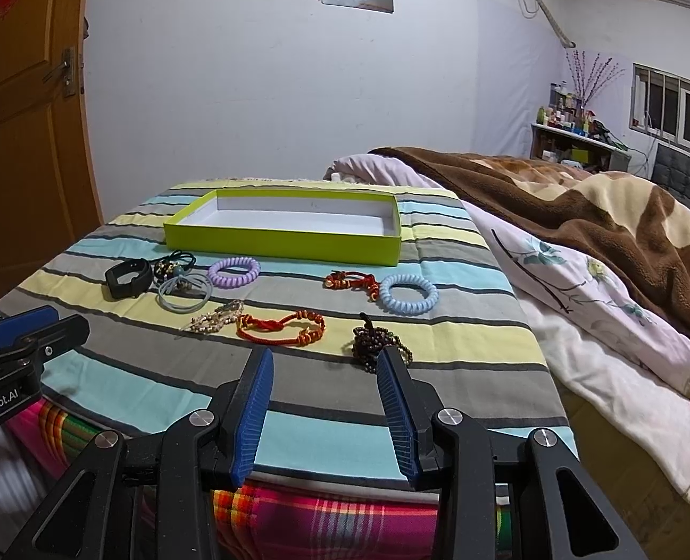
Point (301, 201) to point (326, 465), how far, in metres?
0.388 m

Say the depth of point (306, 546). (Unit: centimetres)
11.9 cm

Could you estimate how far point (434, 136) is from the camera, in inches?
67.4 in

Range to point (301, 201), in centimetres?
47.0 cm

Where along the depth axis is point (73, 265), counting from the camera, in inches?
12.4 in

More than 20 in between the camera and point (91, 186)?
Yes

